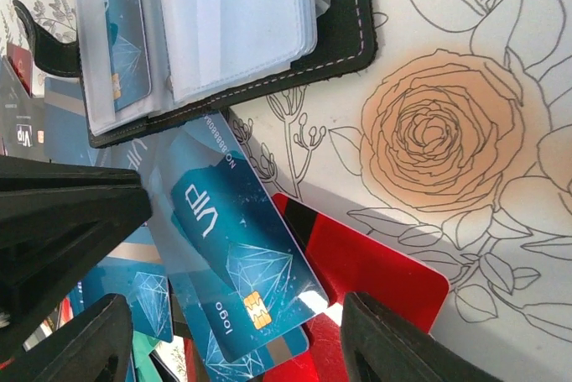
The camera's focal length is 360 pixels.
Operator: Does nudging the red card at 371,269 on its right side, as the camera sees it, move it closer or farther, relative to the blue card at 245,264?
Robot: Closer.
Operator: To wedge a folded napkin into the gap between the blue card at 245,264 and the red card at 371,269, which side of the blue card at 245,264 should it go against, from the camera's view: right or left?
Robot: Right.
